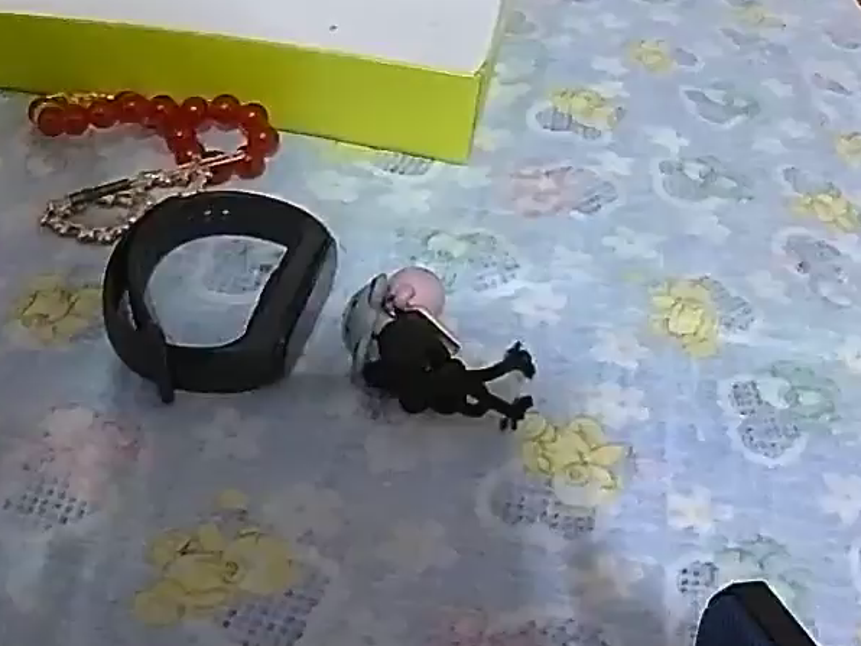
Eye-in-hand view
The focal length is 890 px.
**Question:** To centre the black wristband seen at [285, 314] in the shot, which way should the camera pan, right or left?
**Answer:** left

**Question:** To slide the black wristband toward the centre of the photo, which side of it should you push on, left or right?
**Answer:** left

